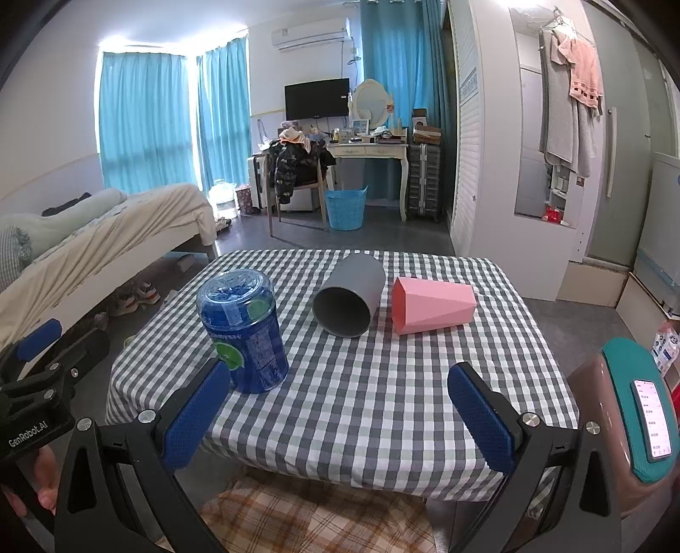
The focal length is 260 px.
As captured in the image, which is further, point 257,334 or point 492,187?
point 492,187

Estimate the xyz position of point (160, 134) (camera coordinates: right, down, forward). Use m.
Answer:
(-2.263, -1.905, 2.309)

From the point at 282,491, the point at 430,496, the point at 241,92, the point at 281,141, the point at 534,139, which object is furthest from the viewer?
the point at 241,92

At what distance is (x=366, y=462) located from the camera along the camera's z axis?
174 mm

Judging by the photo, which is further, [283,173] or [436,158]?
[436,158]

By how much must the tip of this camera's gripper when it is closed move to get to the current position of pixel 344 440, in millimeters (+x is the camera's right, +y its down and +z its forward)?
(3, 94, 65)

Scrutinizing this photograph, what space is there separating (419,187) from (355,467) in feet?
7.607

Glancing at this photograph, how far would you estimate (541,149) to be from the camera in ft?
2.645

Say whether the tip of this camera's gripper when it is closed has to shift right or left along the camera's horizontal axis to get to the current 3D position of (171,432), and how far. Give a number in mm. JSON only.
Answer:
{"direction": "left", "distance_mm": 51}

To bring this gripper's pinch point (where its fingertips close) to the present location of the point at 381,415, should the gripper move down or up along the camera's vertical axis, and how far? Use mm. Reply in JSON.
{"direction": "down", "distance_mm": 81}

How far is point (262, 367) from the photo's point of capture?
0.224 meters

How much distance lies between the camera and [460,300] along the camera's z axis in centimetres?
28.3

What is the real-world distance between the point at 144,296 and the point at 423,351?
1.593 metres

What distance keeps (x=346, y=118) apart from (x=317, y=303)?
8.853 ft

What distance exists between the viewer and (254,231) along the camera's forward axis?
7.389 ft

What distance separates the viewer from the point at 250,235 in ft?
7.178

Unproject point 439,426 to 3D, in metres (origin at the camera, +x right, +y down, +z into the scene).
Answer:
(0.089, 0.125, 0.197)

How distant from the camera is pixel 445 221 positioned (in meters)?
2.280

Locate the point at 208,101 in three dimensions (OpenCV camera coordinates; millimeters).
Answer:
(-1848, -2589, 2644)

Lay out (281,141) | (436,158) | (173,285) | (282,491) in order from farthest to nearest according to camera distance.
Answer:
(436,158) → (281,141) → (173,285) → (282,491)

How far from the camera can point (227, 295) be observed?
19.7 cm

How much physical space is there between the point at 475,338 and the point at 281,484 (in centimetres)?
36.5

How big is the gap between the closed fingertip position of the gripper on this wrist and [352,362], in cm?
15.3

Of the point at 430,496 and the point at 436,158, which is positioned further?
the point at 436,158

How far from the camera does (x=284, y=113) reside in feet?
8.141

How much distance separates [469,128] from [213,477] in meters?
1.961

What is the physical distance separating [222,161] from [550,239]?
3.721 m
